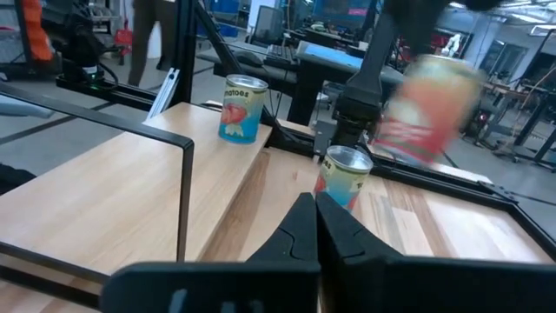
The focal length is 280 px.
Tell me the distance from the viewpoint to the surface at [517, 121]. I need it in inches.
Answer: 157.4
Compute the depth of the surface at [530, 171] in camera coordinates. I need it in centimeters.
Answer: 359.0
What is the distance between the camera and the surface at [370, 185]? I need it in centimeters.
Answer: 54.6
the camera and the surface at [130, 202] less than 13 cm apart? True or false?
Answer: False
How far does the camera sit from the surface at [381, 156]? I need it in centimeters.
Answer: 63.6
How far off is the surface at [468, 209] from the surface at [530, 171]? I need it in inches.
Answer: 164.3
